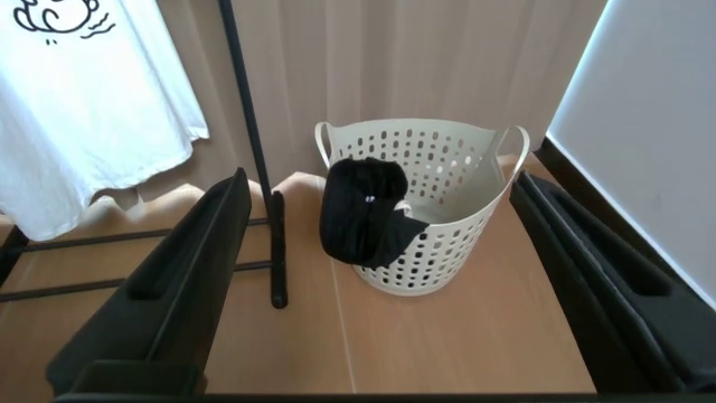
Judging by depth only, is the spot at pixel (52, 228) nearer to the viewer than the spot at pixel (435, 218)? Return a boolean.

True

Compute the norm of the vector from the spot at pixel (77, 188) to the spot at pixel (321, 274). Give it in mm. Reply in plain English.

Straight-line distance, the spot at pixel (77, 188) to the spot at pixel (321, 274): 575 mm.

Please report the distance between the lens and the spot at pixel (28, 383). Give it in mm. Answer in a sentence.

The spot at pixel (28, 383) appears at a camera distance of 772 mm.

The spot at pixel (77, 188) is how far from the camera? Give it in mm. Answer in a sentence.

The spot at pixel (77, 188) sits 723 mm from the camera.

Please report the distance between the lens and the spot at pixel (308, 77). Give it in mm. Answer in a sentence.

From the viewpoint of this photo, the spot at pixel (308, 77) is 978 mm away.

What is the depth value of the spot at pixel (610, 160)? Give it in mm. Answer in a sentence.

The estimated depth of the spot at pixel (610, 160) from the camera is 1061 mm.

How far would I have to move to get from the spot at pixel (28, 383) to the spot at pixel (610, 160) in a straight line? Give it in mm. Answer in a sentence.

From the spot at pixel (28, 383) to the spot at pixel (610, 160) it is 1568 mm.

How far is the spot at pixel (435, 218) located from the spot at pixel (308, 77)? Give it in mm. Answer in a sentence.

The real-world distance between the spot at pixel (435, 218) and the spot at pixel (308, 77) is approximately 540 mm.

